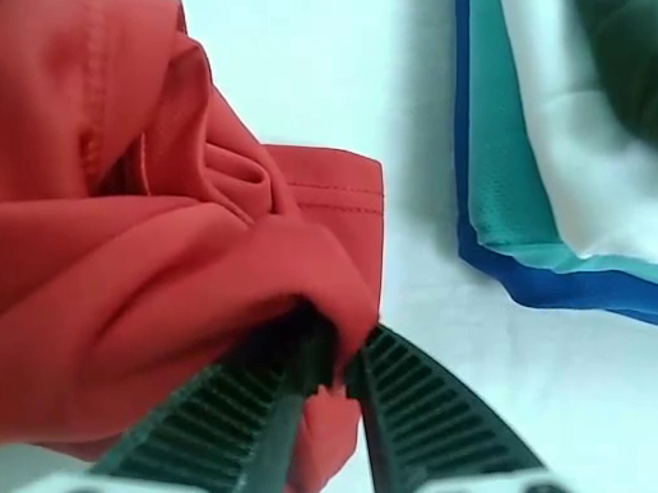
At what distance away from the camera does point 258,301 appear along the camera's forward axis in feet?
0.390

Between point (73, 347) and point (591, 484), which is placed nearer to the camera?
point (73, 347)

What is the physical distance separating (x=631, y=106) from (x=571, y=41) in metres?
0.025

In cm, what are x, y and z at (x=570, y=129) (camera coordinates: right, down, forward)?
(5.3, -2.6, 12.3)

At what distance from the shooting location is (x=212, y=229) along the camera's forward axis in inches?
5.01

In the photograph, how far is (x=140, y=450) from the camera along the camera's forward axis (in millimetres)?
87

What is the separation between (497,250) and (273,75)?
93mm

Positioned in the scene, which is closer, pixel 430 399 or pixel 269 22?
pixel 430 399

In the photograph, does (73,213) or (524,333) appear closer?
(73,213)

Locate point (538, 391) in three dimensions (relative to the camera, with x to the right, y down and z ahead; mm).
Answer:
(63, 43, 169)

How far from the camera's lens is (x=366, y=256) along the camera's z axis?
0.536 ft

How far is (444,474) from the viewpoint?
82 millimetres

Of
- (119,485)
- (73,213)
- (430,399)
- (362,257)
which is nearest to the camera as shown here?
(119,485)

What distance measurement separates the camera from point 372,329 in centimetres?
12.8

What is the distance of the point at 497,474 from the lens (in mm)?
81

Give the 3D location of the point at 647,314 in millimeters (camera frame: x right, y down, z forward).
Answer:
(85, 18, 150)

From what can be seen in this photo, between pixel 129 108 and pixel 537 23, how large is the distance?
9.8 centimetres

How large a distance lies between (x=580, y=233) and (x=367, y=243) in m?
0.062

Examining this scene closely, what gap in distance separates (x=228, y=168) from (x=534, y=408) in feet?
0.369

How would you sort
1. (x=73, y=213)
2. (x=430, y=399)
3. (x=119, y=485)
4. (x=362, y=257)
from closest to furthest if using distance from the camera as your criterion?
(x=119, y=485)
(x=430, y=399)
(x=73, y=213)
(x=362, y=257)

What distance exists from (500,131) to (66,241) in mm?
103

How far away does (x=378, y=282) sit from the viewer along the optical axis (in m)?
0.168

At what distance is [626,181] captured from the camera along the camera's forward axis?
0.114 meters
